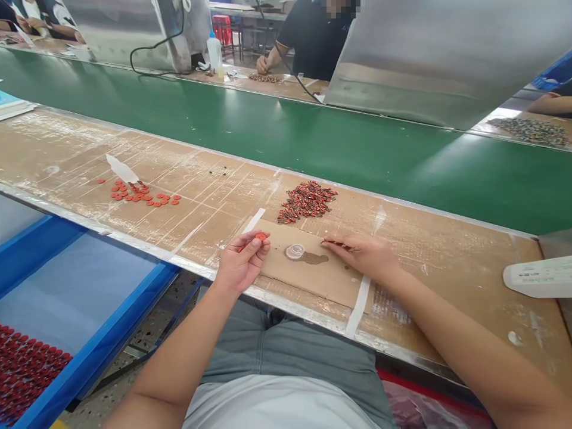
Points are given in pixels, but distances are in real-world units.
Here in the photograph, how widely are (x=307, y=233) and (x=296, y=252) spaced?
8.3cm

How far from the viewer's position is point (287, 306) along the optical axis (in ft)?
1.080

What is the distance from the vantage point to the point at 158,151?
0.547m

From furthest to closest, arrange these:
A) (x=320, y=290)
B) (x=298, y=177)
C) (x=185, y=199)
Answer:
(x=298, y=177) > (x=185, y=199) > (x=320, y=290)

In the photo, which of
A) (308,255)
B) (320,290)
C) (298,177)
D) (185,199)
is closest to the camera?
(320,290)

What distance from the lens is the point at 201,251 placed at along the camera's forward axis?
368mm

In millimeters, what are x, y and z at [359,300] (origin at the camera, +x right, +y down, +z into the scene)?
(130, 207, 352)

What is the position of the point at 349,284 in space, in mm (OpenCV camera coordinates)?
(117, 177, 368)

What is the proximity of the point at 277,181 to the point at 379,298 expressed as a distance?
0.412 meters

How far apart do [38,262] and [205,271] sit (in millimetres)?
653

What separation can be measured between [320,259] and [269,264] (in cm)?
10.5

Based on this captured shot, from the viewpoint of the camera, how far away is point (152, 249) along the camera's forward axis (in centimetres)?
35.7

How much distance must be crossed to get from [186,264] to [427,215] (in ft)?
1.943

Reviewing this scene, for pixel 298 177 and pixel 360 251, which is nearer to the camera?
pixel 360 251

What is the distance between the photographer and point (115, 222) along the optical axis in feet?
1.248

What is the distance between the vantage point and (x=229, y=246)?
0.330m

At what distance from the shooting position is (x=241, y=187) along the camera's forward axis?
1.621 ft

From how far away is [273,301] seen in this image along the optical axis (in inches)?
13.06

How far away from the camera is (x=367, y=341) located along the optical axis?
0.320 metres

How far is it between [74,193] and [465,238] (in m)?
0.979

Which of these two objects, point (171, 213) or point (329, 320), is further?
point (171, 213)

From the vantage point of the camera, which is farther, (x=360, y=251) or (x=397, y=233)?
(x=397, y=233)

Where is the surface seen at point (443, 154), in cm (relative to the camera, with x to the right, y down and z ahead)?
(56.5, -29.0, 78.3)
